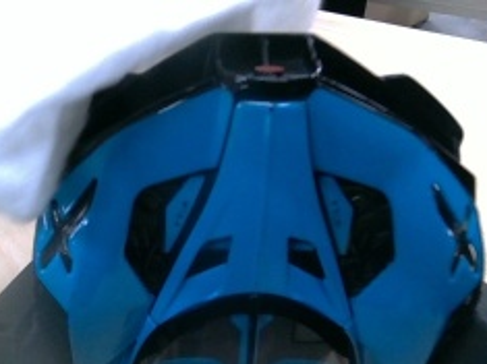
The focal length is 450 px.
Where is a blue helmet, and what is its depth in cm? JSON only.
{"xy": [260, 259], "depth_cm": 6.2}
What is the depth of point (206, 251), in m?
0.062
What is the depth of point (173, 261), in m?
0.064
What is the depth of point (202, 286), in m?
0.064
